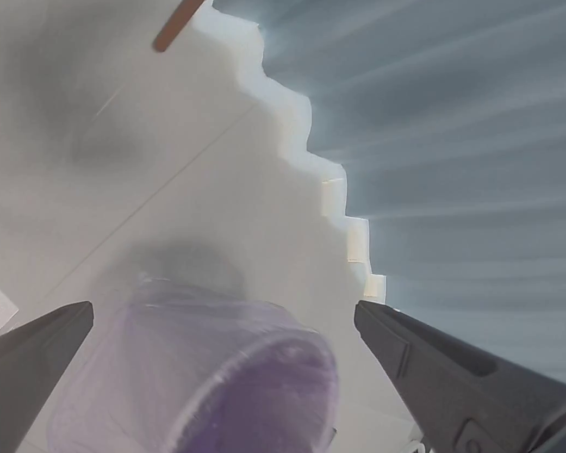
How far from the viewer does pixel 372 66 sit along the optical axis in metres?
0.496

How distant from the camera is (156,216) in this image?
40.1 cm

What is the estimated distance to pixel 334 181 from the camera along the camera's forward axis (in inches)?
30.18

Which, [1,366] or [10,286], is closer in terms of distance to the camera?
[1,366]

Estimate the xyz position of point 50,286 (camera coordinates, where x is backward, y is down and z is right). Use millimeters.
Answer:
(-288, 93, -291)

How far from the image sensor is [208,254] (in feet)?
1.558

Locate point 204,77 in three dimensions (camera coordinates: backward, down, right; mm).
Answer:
(-460, -274, -138)

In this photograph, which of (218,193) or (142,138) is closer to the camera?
(142,138)

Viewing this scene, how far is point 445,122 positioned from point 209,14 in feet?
1.628

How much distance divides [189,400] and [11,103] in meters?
0.394

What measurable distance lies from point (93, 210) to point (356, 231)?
714 mm

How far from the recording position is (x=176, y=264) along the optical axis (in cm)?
43.0

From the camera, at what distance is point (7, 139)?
0.763 feet

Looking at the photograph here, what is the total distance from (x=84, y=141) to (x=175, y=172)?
153 mm

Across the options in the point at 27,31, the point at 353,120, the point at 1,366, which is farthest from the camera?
the point at 353,120

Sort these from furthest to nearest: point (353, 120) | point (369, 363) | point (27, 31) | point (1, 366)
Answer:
point (369, 363)
point (353, 120)
point (27, 31)
point (1, 366)

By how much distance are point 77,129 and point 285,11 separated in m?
0.464

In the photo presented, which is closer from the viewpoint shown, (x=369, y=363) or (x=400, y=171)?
(x=400, y=171)

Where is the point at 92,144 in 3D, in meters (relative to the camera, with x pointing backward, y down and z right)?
(-0.321, -0.107, -0.261)

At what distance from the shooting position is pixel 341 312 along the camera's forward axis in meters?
0.801

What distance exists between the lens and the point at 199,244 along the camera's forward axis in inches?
18.19

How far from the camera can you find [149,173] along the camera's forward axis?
1.276 ft

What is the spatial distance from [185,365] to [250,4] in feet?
1.939
